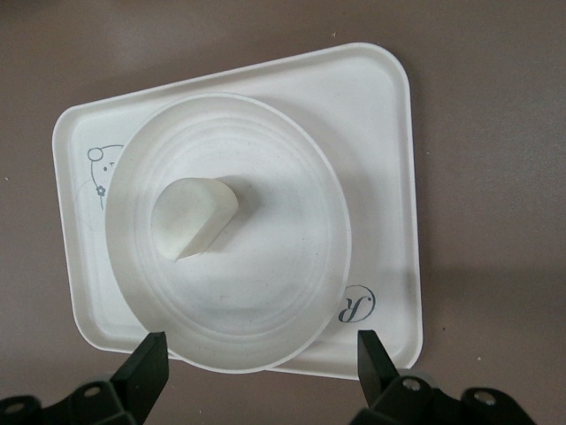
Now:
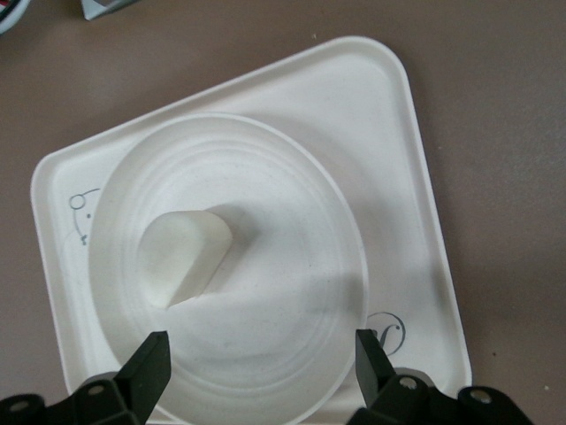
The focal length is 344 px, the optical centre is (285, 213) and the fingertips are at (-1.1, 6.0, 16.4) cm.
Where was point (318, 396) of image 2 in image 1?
[296, 346]
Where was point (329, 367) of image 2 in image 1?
[308, 325]
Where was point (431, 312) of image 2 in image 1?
[398, 288]
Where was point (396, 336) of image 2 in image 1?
[367, 306]
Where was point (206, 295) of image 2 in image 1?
[209, 253]
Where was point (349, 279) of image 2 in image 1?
[334, 254]
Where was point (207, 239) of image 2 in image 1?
[217, 206]
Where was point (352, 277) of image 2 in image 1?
[337, 253]
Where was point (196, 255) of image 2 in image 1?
[207, 218]
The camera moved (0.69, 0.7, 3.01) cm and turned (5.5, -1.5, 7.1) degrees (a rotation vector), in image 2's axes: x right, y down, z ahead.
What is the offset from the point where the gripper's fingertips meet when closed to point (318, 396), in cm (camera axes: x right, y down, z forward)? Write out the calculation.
Match in image 1: (296, 346)
Lens distortion: small, but there's too little parallax to triangulate reliably
Depth ≈ 19.1 cm
Right of the camera = (x - centre x) · depth / focal length = (318 - 285) · 19.1 / 344 = 1.8 cm
Down from the camera = (y - centre y) · depth / focal length = (396 - 213) · 19.1 / 344 = 10.2 cm
Offset = (right, down, depth) - fingertips = (1.8, 10.2, 19.1) - (-1.1, 6.0, 16.4) = (2.9, 4.2, 2.7) cm
If I closed now, would that point be between the fingertips? no
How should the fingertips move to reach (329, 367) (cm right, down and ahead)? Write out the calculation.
Match in image 1: (308, 325)
Lens distortion: small
With the camera's turn undone = (308, 325) rotated by (-5.5, 1.5, -7.1) degrees = (334, 359)
Shift in y = 359 - 367 = -8 px, too small to triangulate
Depth ≈ 19.8 cm
Right of the camera = (x - centre x) · depth / focal length = (329 - 285) · 19.8 / 344 = 2.5 cm
Down from the camera = (y - centre y) · depth / focal length = (367 - 213) · 19.8 / 344 = 8.9 cm
Offset = (right, down, depth) - fingertips = (2.5, 8.9, 19.8) - (-1.1, 6.0, 16.4) = (3.6, 2.9, 3.4) cm
If I closed now, would that point be between the fingertips? no
